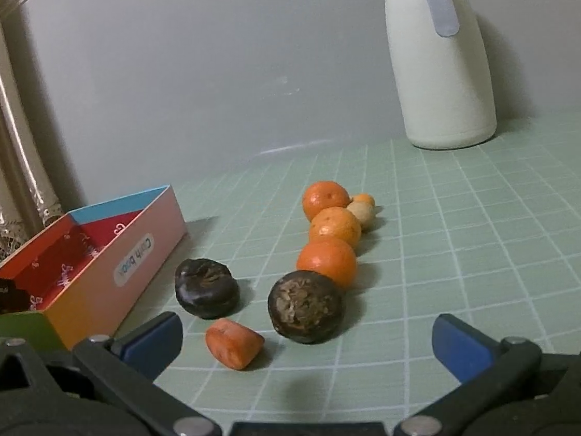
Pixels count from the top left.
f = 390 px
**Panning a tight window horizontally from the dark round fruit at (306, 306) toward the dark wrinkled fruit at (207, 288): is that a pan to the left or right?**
Left

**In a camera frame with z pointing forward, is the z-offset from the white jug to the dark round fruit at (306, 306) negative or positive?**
Negative

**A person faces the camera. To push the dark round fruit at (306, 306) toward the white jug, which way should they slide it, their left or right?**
Left

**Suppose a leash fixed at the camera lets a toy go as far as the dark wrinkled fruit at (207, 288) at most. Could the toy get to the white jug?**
No

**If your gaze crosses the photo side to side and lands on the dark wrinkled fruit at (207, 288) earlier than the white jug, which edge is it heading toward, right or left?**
Right

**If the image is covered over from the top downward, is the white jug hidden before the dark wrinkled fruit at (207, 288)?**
Yes

